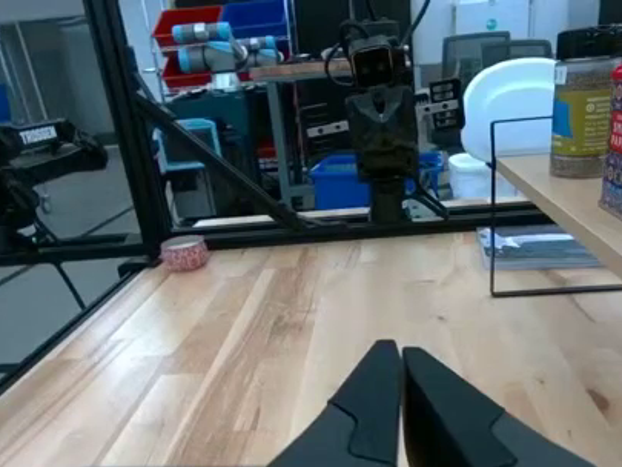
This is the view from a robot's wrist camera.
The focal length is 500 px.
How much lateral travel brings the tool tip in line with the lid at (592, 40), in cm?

About 15.4 centimetres right, I think.

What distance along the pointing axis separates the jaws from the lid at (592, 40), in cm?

Roughly 28.4 centimetres.

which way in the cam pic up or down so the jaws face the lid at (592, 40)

Move the hand up.

